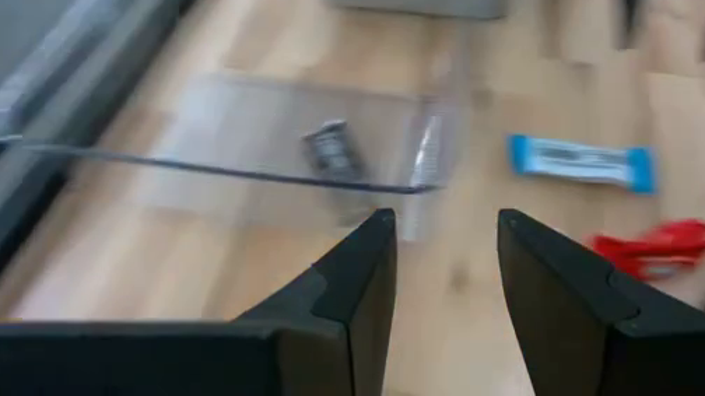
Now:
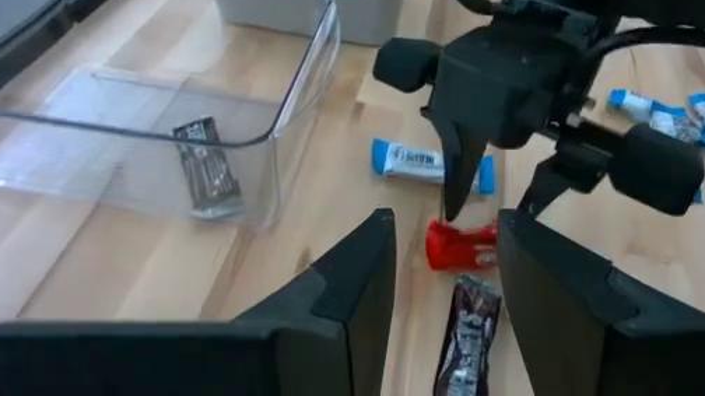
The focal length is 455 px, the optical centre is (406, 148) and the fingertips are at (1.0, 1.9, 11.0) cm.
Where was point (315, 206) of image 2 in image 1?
[457, 214]
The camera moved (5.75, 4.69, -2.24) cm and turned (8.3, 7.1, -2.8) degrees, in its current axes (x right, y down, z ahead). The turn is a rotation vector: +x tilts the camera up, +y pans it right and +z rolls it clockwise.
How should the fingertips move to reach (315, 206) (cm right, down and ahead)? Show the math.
Same point in image 1: (457, 214)
Lens distortion: small
Without the rotation = (457, 214) rotated by (-8.3, -7.1, 2.8) degrees = (396, 284)
Shift in x = 396 - 315 = 81 px
Pixels from centre = 396 - 406 = -10 px
Depth = (focal length * move right - pixels from centre * move ahead) / shift = (455 * 5.75 - (-10) * (-2.24)) / 81 = (2616.25 - 22.4) / 81 = 2593.85 / 81 = 32.0 cm
Right of the camera = (x - centre x) * depth / focal length = (315 - 406) * 32.0 / 455 = -6.4 cm
Down from the camera = (y - centre y) * depth / focal length = (206 - 148) * 32.0 / 455 = 4.1 cm
Offset = (right, down, depth) - fingertips = (-6.4, 4.1, 32.0) - (1.0, 1.9, 11.0) = (-7.4, 2.2, 21.0) cm
Is that point where the fingertips would close? no
